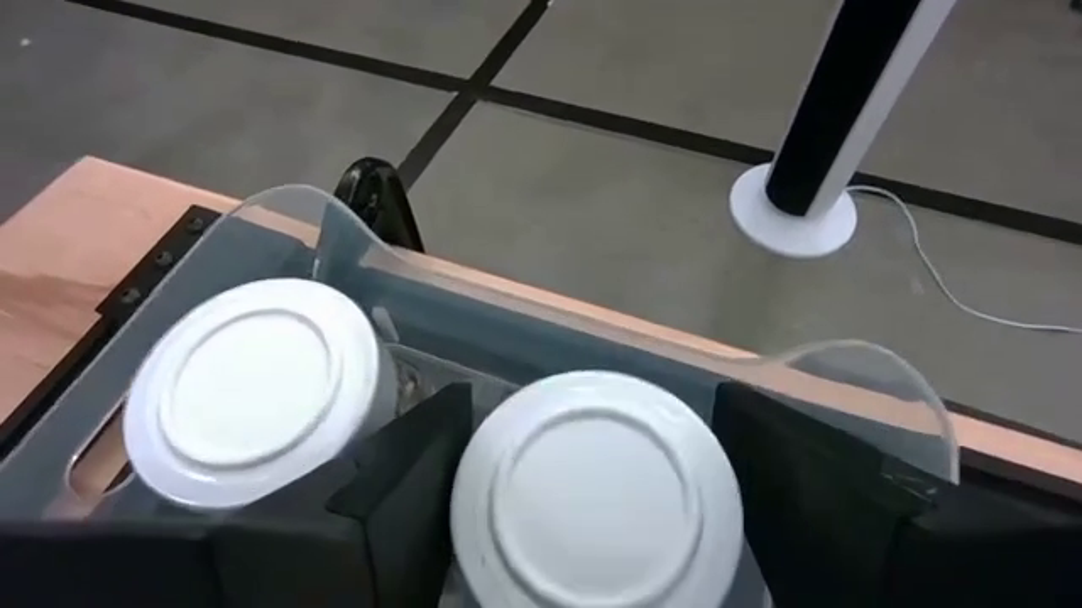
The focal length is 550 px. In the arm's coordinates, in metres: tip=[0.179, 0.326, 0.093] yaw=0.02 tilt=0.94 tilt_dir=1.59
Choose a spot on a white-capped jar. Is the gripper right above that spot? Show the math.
White-capped jar: at (599, 514)
Where the gripper would land: (596, 404)
Error right in the image ≈ -0.001 m
Error up in the image ≈ -0.025 m
Image right, in the arm's axes = (cos(yaw), sin(yaw)) = (cos(0.02), sin(0.02)) = (1.000, 0.020)
Image up, in the arm's axes = (-sin(yaw), cos(yaw)) = (-0.020, 1.000)
Move = error right × image right + error up × image up = -0.001 × (1.000, 0.020) + (-0.025) × (-0.020, 1.000) = (-0.001, -0.025) m
New position = tip + move = (0.179, 0.326) + (-0.001, -0.025) = (0.178, 0.301) m
Length of the move = √((-0.001)² + (-0.025)²) = 0.025 m
Lined up (within 0.02 m)? 0.025 ≥ 0.02, so no
